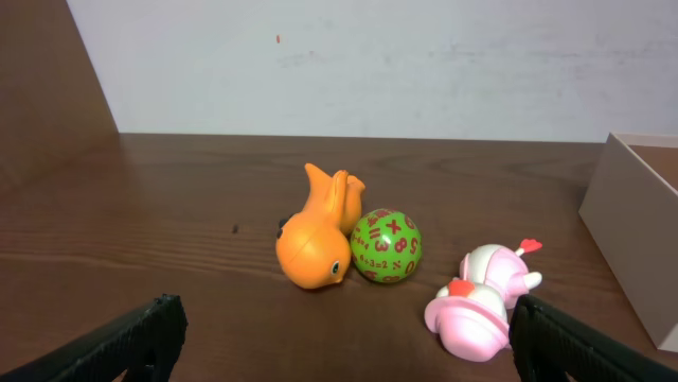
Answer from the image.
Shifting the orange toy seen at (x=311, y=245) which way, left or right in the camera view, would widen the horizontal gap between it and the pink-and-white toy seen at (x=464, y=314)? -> left
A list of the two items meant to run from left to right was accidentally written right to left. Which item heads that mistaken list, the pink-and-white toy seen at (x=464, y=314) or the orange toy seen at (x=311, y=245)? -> the pink-and-white toy
